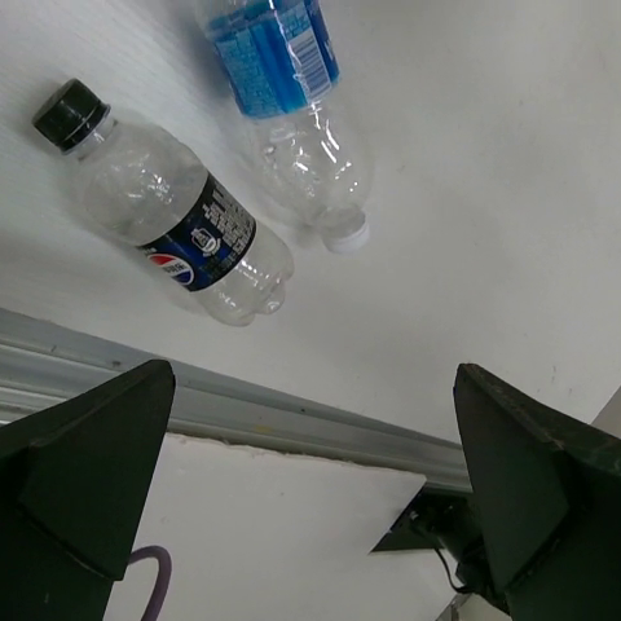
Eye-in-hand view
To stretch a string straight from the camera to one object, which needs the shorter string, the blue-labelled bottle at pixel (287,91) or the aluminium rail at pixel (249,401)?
the blue-labelled bottle

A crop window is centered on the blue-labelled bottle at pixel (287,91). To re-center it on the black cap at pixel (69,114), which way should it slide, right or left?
left

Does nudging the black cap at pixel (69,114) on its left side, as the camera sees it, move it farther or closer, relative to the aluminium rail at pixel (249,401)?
closer

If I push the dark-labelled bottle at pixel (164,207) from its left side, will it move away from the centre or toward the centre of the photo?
toward the centre

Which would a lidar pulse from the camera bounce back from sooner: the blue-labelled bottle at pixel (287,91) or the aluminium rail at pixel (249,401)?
the blue-labelled bottle

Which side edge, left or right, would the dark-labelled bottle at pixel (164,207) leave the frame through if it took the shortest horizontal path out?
left

